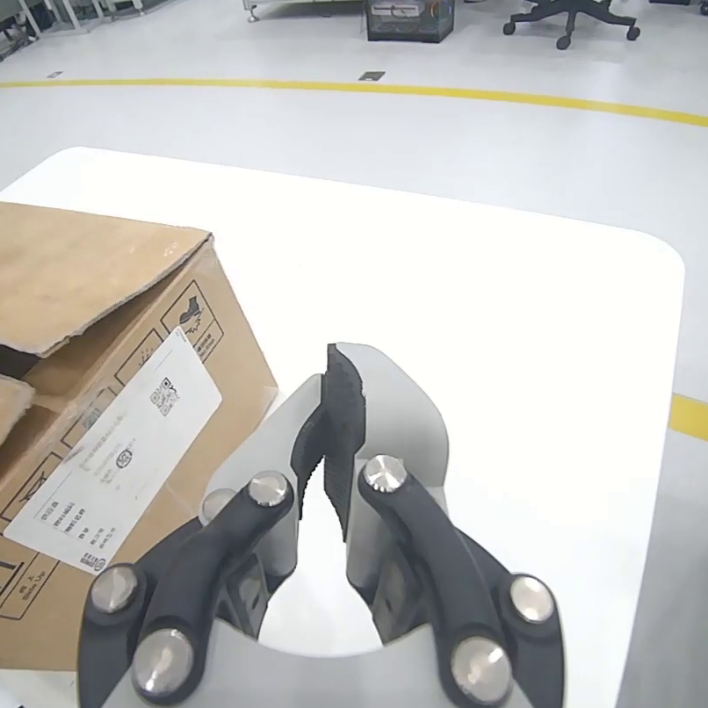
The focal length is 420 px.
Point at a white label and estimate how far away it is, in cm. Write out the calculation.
Position in the image: (91, 501)
Edges: (48, 554), (206, 368)
Size in the image = sqrt((206 - 48)**2 + (554 - 368)**2) = 244 px
Real size ~ 12.5 cm
Depth = focal length * real size / size in the image = 420 * 12.5 / 244 = 21.5 cm
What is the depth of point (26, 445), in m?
0.178
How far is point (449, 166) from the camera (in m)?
1.584
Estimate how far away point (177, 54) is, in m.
2.867
